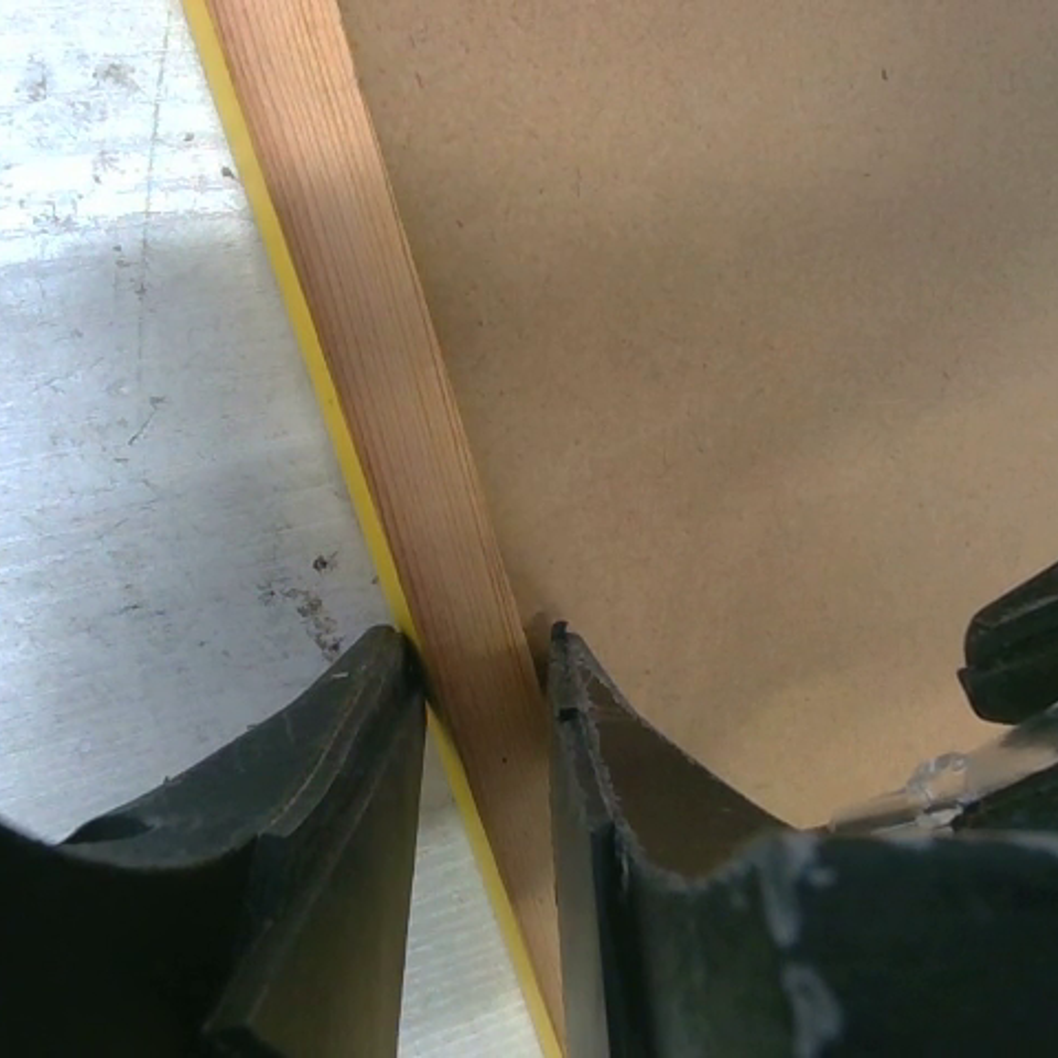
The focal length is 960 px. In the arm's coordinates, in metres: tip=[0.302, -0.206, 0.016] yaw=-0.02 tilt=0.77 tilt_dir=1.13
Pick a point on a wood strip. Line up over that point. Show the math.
Wood strip: at (437, 519)
Where the gripper would land: (480, 649)
Error right in the image ~ -0.009 m
Error up in the image ~ 0.023 m
Image right, in the arm's axes = (cos(yaw), sin(yaw)) = (cos(-0.02), sin(-0.02)) = (1.000, -0.020)
Image up, in the arm's axes = (-sin(yaw), cos(yaw)) = (0.020, 1.000)
Move = error right * image right + error up * image up = -0.009 * (1.000, -0.020) + 0.023 * (0.020, 1.000) = (-0.009, 0.023) m
Target = tip + move = (0.302, -0.206) + (-0.009, 0.023) = (0.293, -0.183) m
Distance to move = sqrt((-0.009)**2 + 0.023**2) = 0.025 m
Lined up before moving (within 0.02 m)? 0.025 >= 0.02, so no
